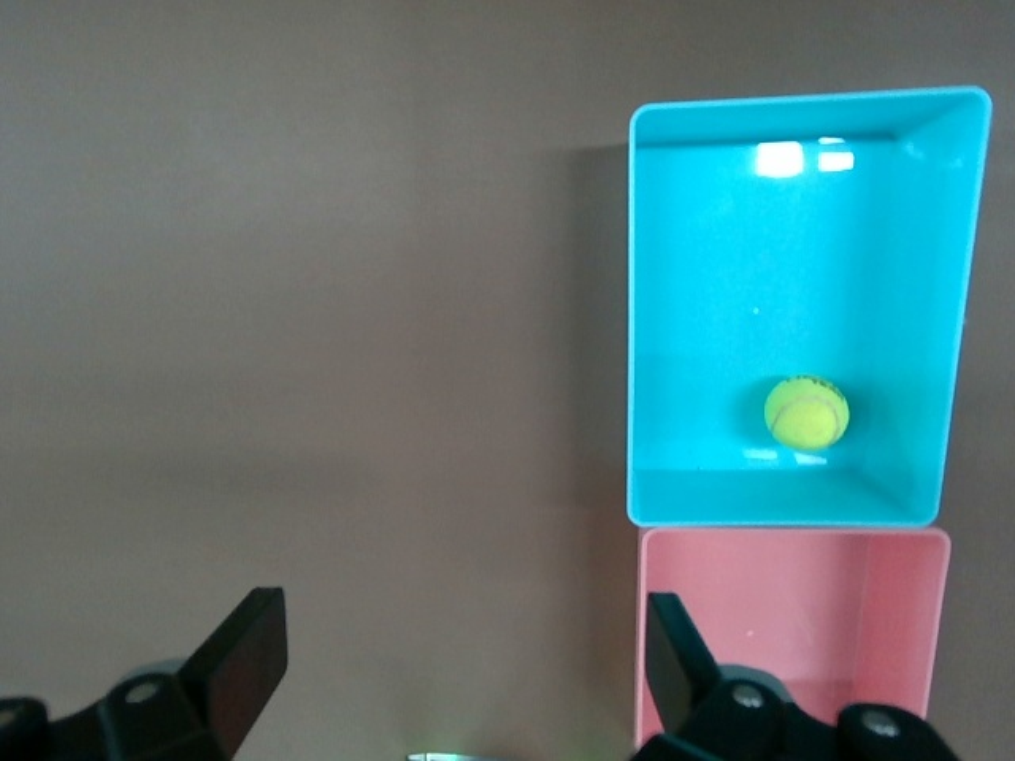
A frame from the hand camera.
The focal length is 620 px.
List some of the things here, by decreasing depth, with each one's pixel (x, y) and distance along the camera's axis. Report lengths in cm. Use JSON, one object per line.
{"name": "pink plastic bin", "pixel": [839, 617], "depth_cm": 59.7}
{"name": "blue plastic bin", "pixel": [831, 237], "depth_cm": 52.5}
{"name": "yellow tennis ball", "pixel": [806, 413], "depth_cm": 50.6}

